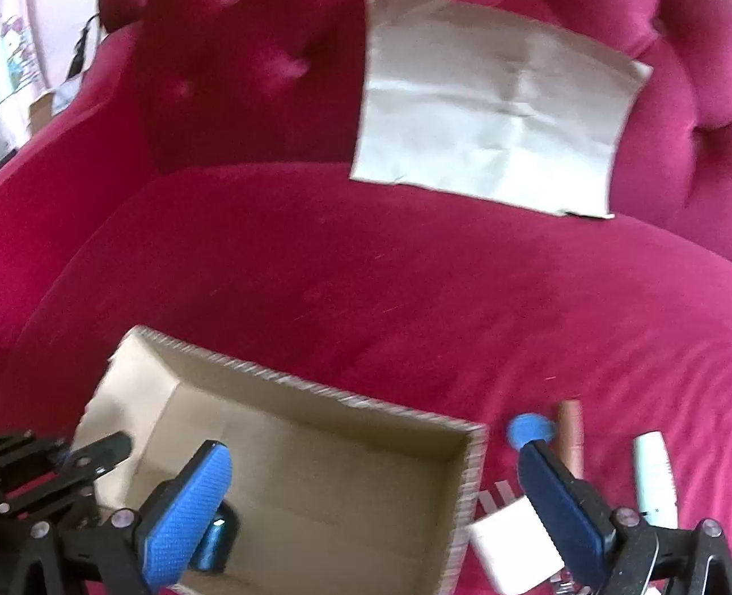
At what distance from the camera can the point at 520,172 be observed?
344 millimetres

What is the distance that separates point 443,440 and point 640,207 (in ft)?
1.293

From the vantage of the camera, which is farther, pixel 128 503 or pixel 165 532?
pixel 128 503

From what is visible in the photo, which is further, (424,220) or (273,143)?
(273,143)

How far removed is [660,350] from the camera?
0.218 metres

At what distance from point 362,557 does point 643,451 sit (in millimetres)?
203

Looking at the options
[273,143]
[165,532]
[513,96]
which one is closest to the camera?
[165,532]

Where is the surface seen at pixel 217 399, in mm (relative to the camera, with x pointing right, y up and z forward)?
(-104, -67, 217)

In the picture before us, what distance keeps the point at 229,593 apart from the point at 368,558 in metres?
0.079

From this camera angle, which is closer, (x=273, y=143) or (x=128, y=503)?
(x=128, y=503)

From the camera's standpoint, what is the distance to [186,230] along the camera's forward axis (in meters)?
0.357

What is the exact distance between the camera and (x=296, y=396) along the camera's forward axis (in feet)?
0.564

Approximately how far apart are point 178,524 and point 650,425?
28.5 cm

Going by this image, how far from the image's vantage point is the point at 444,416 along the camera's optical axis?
20.3 centimetres

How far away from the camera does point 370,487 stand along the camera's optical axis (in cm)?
17.6

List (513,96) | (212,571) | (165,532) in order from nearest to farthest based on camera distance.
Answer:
(165,532) → (212,571) → (513,96)

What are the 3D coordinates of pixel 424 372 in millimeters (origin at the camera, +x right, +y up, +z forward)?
(39, -49, 224)

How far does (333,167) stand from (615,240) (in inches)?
13.57

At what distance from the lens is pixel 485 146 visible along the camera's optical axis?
35.1cm

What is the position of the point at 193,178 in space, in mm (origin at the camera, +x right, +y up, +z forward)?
(-254, 182, 448)

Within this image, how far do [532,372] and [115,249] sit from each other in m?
0.469

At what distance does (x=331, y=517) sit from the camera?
0.540ft

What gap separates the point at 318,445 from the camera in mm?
195
